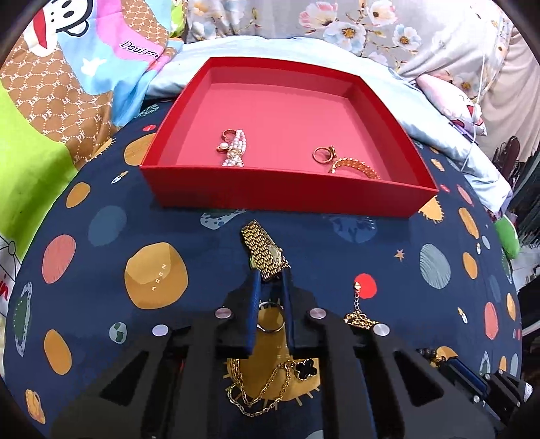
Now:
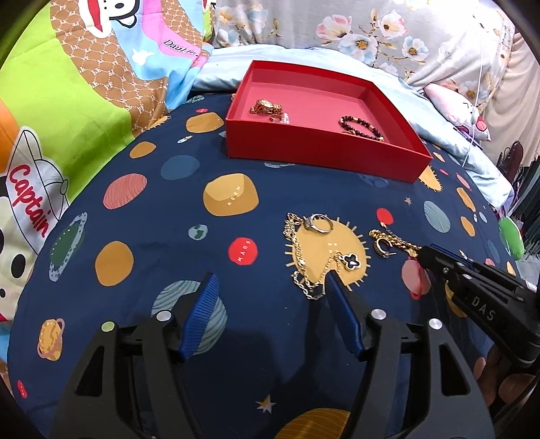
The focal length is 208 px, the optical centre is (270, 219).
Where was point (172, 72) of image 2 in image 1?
[119, 83]
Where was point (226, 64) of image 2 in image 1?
[189, 63]
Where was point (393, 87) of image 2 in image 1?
[382, 79]
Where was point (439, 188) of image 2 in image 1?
[440, 217]
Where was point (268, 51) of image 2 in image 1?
[245, 43]
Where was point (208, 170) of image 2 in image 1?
[134, 231]
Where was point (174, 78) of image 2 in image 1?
[122, 89]
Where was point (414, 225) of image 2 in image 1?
[404, 291]
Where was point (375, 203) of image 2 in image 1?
[354, 269]
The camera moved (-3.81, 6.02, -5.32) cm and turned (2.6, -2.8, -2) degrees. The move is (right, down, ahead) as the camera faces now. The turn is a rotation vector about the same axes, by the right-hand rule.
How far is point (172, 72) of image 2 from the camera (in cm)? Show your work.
Same point in image 1: (119, 83)
Lens distortion: too large to triangulate
Depth ≈ 28.2 cm
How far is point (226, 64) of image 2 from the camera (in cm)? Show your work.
Same point in image 1: (189, 63)
Lens distortion: too large to triangulate
Depth ≈ 41.0 cm
